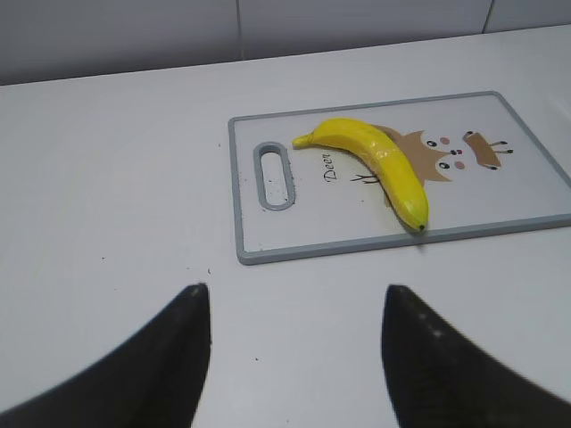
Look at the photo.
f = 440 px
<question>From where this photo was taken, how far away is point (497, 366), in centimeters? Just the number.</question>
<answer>8.0</answer>
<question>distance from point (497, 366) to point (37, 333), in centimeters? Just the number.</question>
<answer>39.3</answer>
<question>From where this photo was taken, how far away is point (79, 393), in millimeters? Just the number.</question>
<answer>70</answer>
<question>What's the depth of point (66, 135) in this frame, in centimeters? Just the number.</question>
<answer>55.4</answer>
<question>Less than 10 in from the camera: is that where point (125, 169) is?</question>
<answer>no</answer>
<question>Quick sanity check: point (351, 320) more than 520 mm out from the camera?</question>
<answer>no</answer>
